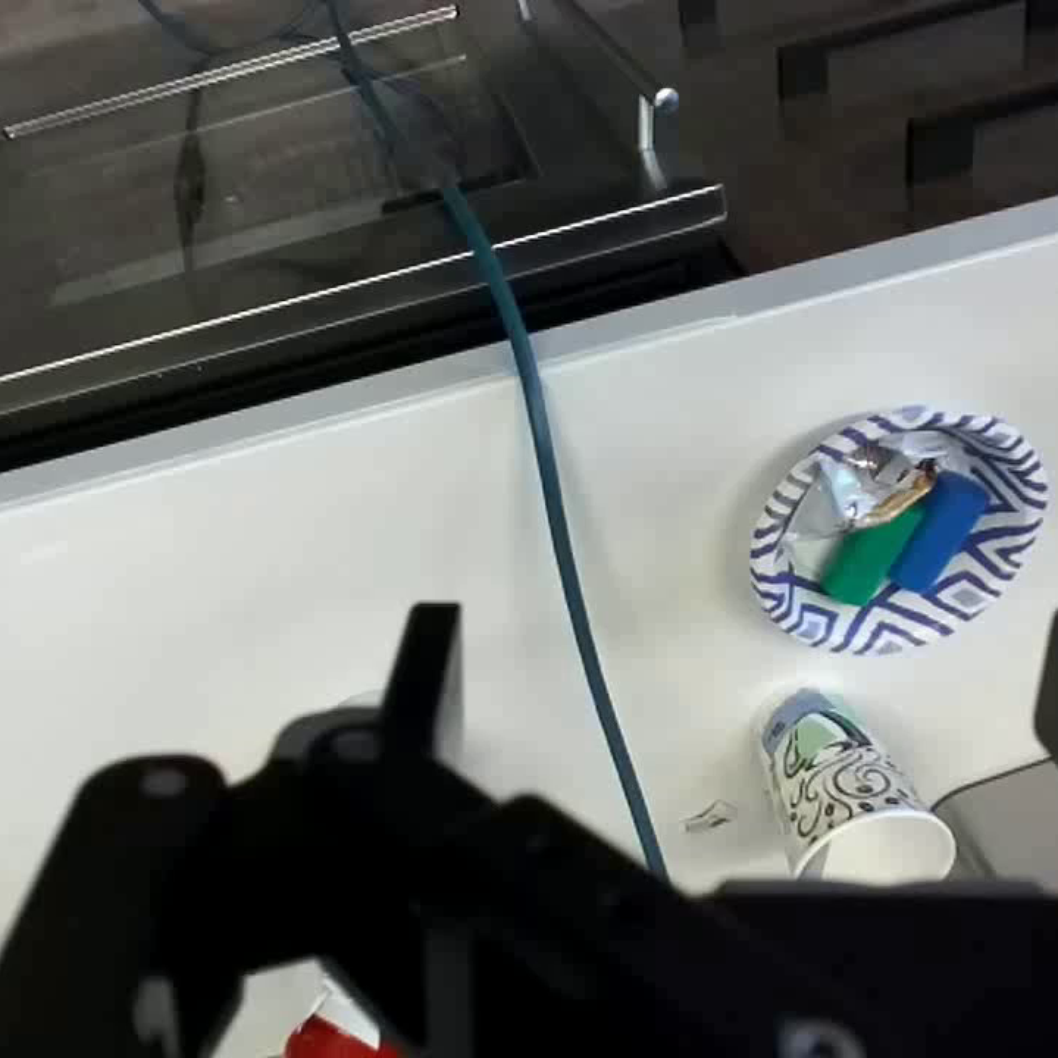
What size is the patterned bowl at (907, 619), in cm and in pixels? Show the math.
Physical size ≈ 14.8 cm
Edge pixels: (786, 630), (1012, 426)
Apparent size = √((1012 − 786)² + (630 − 426)²) = 304 px
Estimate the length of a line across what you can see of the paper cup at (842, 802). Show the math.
Physical size ≈ 7.4 cm
Edge pixels: (784, 850), (892, 761)
Apparent size = √((892 − 784)² + (850 − 761)²) = 140 px
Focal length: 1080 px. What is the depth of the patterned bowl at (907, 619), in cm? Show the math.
Distance from the camera = focal length × physical size ÷ apparent size = 1080 × 14.8 ÷ 304 = 52.6 cm
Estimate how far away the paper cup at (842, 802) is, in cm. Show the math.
Distance from the camera = focal length × physical size ÷ apparent size = 1080 × 7.4 ÷ 140 = 57.1 cm
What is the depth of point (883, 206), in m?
0.61
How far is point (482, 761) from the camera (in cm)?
62.9
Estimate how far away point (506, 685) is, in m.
0.60
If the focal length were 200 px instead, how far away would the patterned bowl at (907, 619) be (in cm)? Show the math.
Distance from the camera = focal length × physical size ÷ apparent size = 200 × 14.8 ÷ 304 = 9.7 cm
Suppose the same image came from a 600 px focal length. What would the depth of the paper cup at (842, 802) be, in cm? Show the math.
Distance from the camera = focal length × physical size ÷ apparent size = 600 × 7.4 ÷ 140 = 31.7 cm
